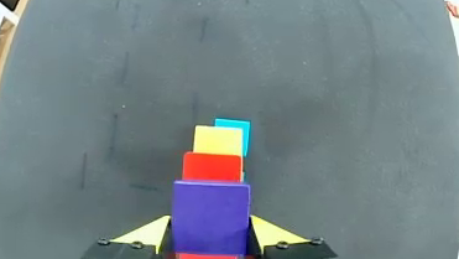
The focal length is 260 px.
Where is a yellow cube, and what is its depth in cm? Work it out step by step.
Position in the image: (212, 140)
Edge pixels: (195, 138), (243, 142)
Size in pixels = sqrt((243 - 195)^2 + (142 - 138)^2) = 48 px
True size ≈ 3.1 cm
Distance from the camera = focal length * true size / size in pixels = 260 * 3.1 / 48 = 16.8 cm
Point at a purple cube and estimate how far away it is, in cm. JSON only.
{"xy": [209, 211], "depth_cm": 9.7}
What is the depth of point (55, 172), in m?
0.262
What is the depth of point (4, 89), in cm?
29.1
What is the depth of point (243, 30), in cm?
27.7
